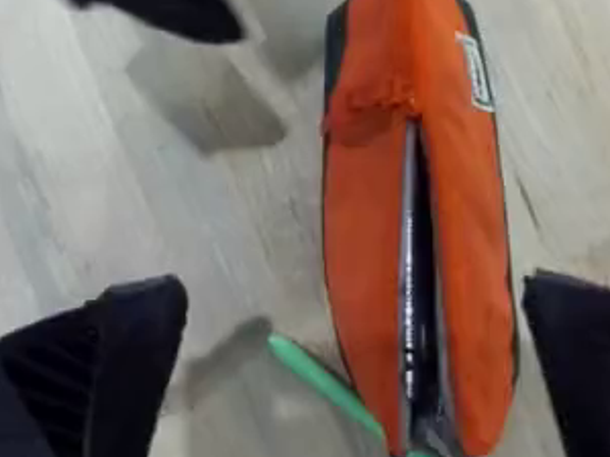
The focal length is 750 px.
What depth does the camera see pixel (149,70) at? Answer in centimeters. Number only. 39.4
From the camera, how far is the bag located at (372,190)? Answer in centimeters. Number only. 30.8
is pixel (382,264) further away than 20 cm from cam Yes
What is the true 3D distance from pixel (590,217) to the bag located at (372,190)? Answer in centimeters. Number only. 14.3
Estimate depth: pixel (62,11). Answer in centimeters. Number only. 39.7
What's the depth of pixel (292,423) in this frame? Answer in centimeters. Number only. 37.4
